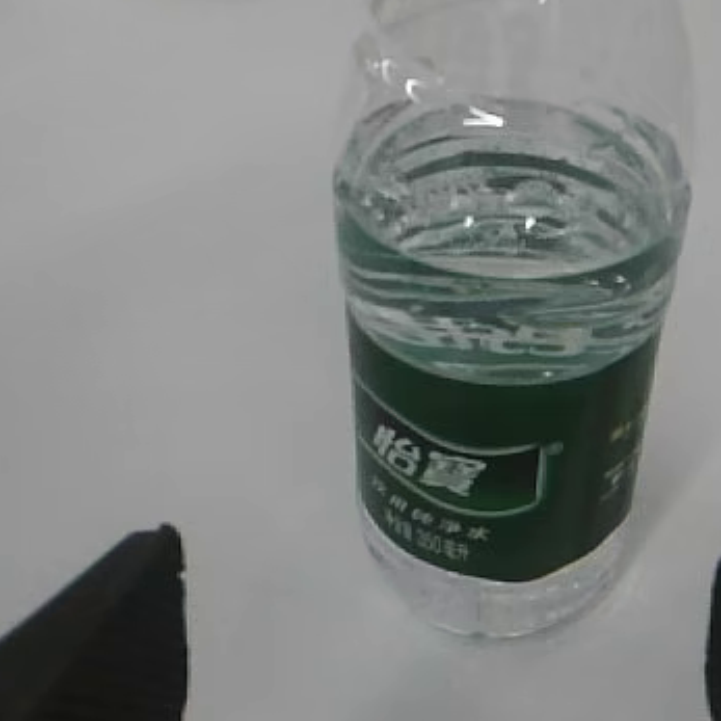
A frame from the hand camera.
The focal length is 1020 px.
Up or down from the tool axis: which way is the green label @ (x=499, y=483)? down
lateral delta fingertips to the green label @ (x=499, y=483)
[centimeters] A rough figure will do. 1 centimeter right
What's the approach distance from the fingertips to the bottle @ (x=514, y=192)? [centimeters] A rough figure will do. 5 centimeters
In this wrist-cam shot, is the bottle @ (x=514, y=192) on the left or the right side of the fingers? right
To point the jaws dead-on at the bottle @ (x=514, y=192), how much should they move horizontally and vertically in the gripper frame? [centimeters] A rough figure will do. right by 1 centimeter / up by 3 centimeters
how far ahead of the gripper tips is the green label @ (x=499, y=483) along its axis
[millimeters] 55 millimeters
